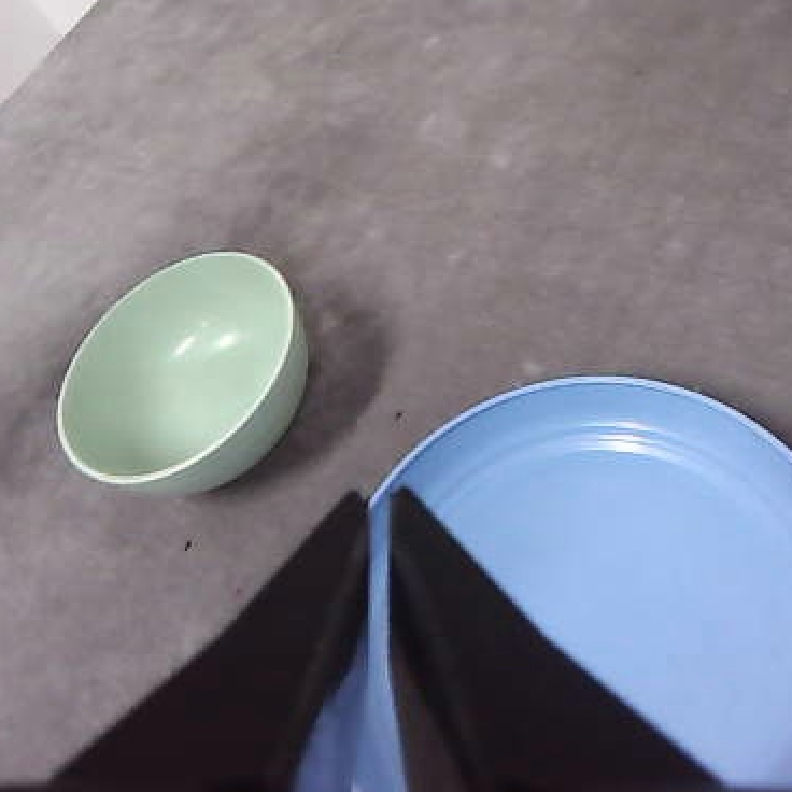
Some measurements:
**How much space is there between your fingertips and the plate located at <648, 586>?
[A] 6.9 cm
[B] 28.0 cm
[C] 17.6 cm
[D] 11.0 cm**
B

